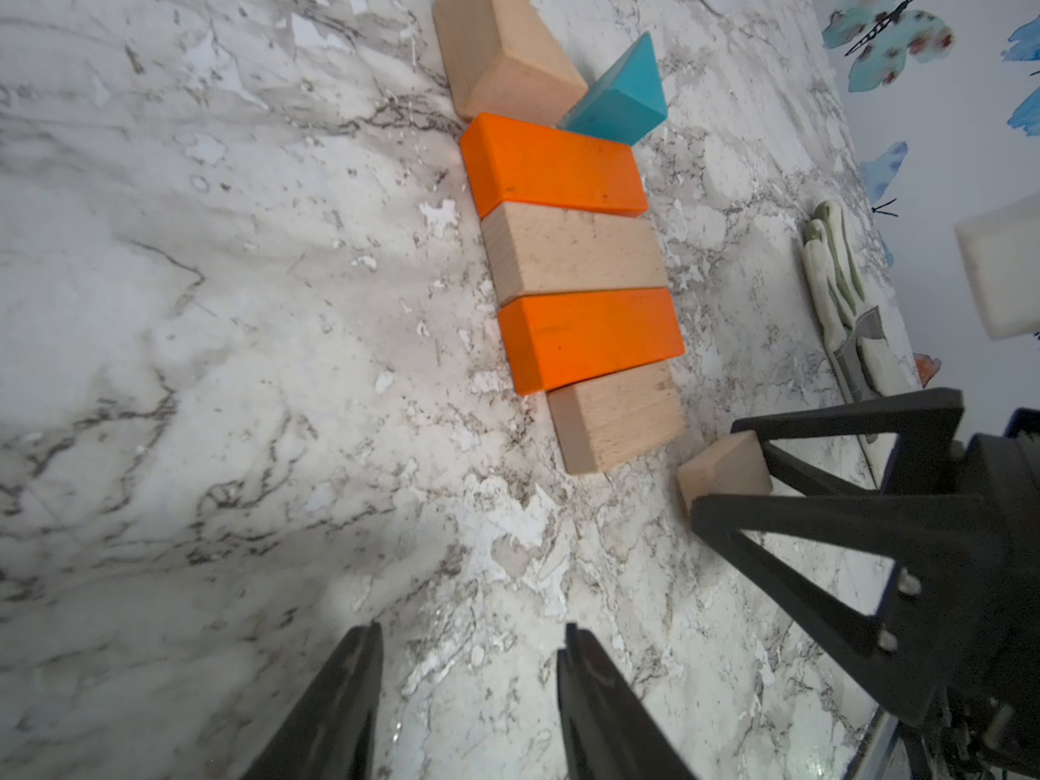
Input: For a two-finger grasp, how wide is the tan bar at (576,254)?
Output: 30mm
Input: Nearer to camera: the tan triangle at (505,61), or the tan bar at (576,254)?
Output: The tan triangle
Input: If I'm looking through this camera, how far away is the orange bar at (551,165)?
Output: 160mm
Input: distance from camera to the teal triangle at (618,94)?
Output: 171mm
